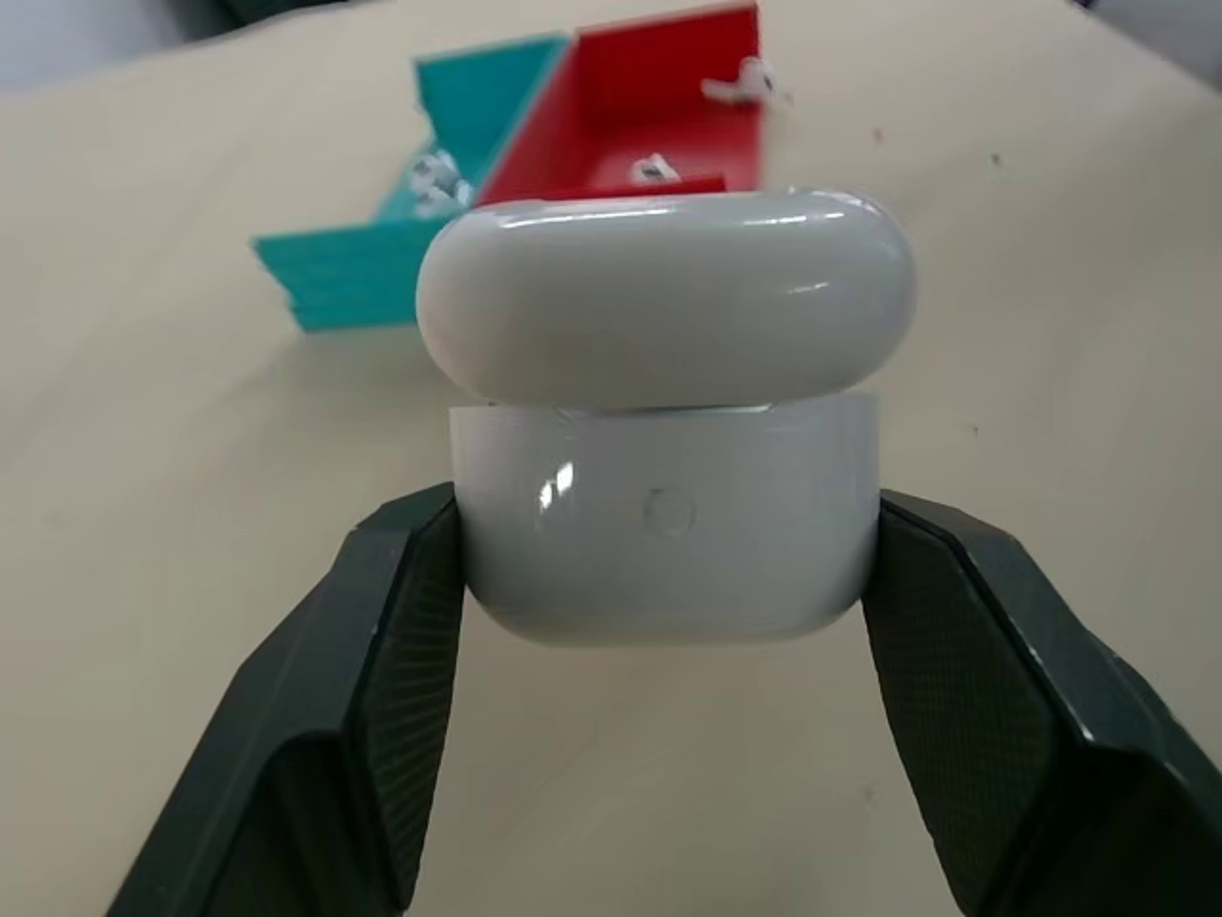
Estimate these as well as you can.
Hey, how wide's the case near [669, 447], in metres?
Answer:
0.027 metres
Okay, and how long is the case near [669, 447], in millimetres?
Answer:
49 millimetres
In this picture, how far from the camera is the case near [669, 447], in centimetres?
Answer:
8.2 centimetres
